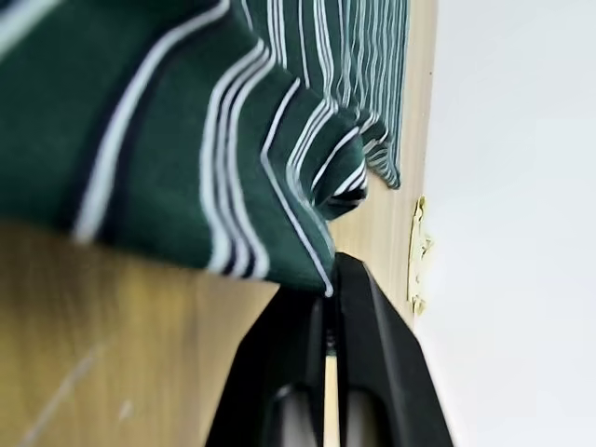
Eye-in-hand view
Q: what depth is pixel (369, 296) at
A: 7.1 cm
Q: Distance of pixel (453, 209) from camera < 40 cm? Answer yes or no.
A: no
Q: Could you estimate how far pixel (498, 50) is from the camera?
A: 55.4 cm
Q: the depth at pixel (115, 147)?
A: 6.6 cm
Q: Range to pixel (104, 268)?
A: 7.0 cm
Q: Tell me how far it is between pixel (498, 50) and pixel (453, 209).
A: 31.9 cm
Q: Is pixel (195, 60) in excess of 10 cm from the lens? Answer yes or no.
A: no
